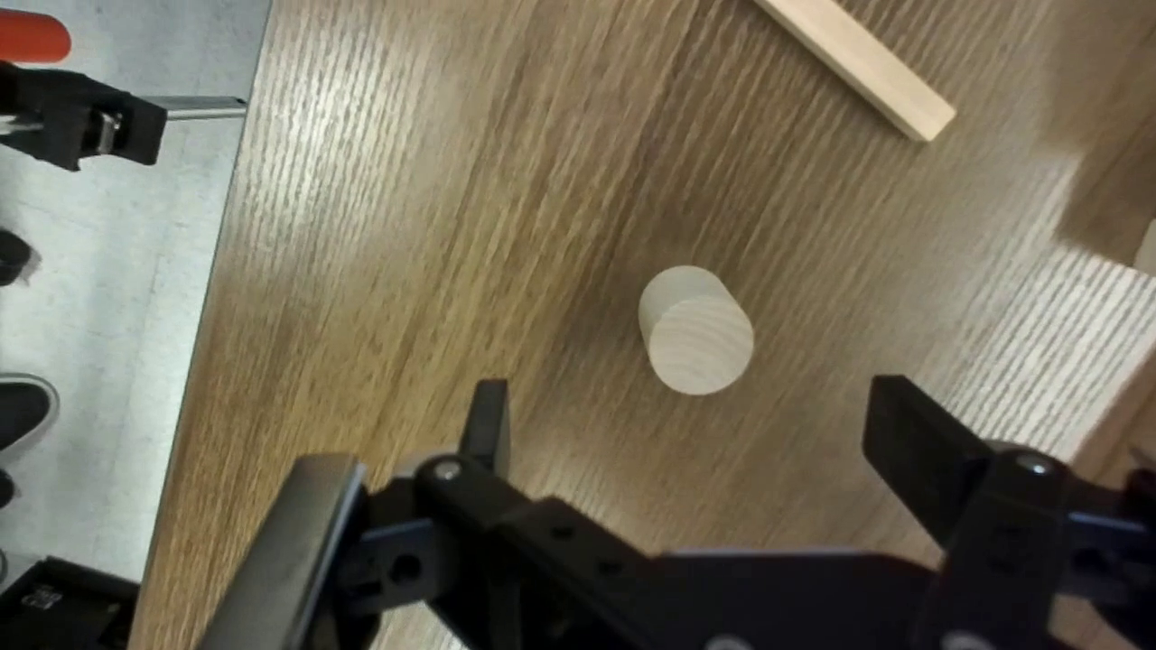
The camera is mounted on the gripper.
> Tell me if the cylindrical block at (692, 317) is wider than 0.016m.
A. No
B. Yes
B.
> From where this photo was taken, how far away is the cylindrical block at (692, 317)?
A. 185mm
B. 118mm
A.
